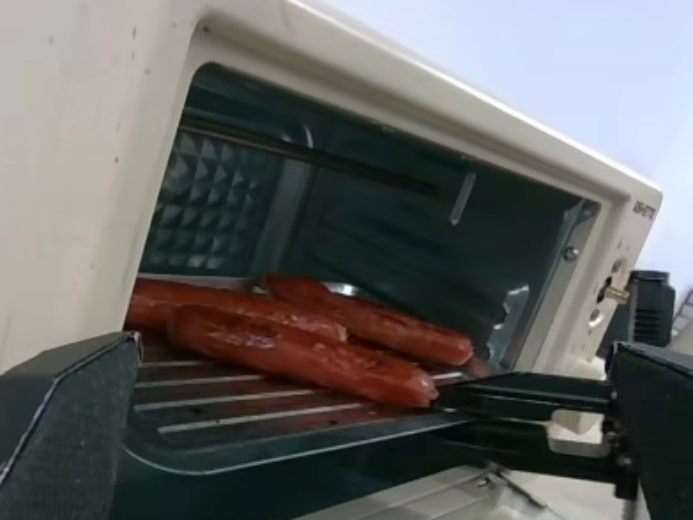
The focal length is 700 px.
> Order point (350, 30) and point (260, 404) by distance to the camera: which is closest?
point (350, 30)
> Give an estimate of the distance between the sausage tray at (274, 421) and point (534, 411). Write 'none' for anything that's not in the picture.
around 5.2 in
> I'd like the distance from the camera to point (204, 310).
around 12.2 in
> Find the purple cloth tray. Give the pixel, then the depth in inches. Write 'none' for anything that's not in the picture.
none
